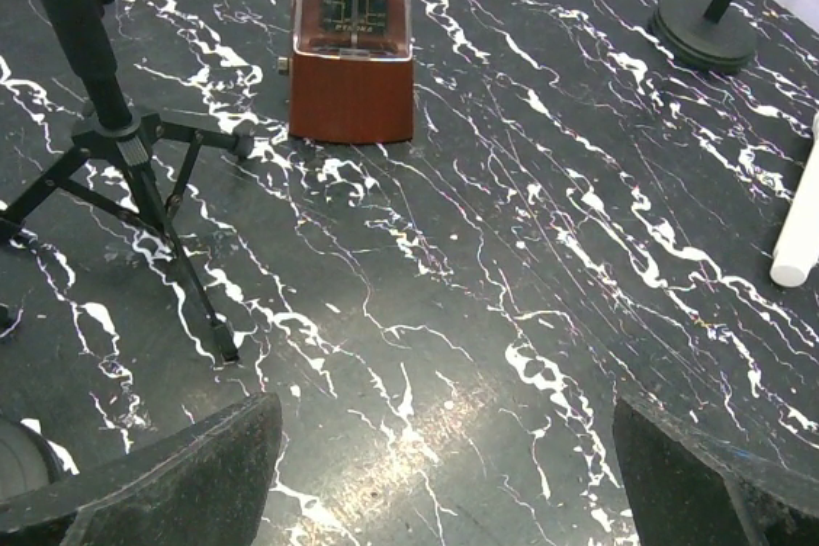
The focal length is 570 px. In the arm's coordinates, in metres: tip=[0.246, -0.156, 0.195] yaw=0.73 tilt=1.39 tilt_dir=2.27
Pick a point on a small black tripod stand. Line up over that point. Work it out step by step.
Small black tripod stand: pixel (118, 134)
Going straight down, the gripper lands at: (384, 535)
Gap right in the image ≈ -0.148 m
Gap up in the image ≈ 0.161 m
Image right, in the arm's axes = (cos(yaw), sin(yaw)) = (cos(0.73), sin(0.73)) = (0.745, 0.667)
Image up, in the arm's axes = (-sin(yaw), cos(yaw)) = (-0.667, 0.745)
Move = gap right * image right + gap up * image up = -0.148 * (0.745, 0.667) + 0.161 * (-0.667, 0.745) = (-0.218, 0.021) m
New position = tip + move = (0.246, -0.156) + (-0.218, 0.021) = (0.028, -0.135) m
Distance to move = sqrt((-0.218)^2 + 0.021^2) = 0.219 m
Lined up already (within 0.02 m)? 0.219 >= 0.02, so no
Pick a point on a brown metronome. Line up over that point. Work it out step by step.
Brown metronome: pixel (350, 64)
Going straight down, the gripper lands at: (384, 535)
Gap right in the image ≈ -0.048 m
Gap up in the image ≈ 0.285 m
Image right, in the arm's axes = (cos(yaw), sin(yaw)) = (cos(0.73), sin(0.73)) = (0.745, 0.667)
Image up, in the arm's axes = (-sin(yaw), cos(yaw)) = (-0.667, 0.745)
Move = gap right * image right + gap up * image up = -0.048 * (0.745, 0.667) + 0.285 * (-0.667, 0.745) = (-0.226, 0.180) m
New position = tip + move = (0.246, -0.156) + (-0.226, 0.180) = (0.020, 0.024) m
Distance to move = sqrt((-0.226)^2 + 0.180^2) = 0.289 m
Lined up already (within 0.02 m)? 0.289 >= 0.02, so no
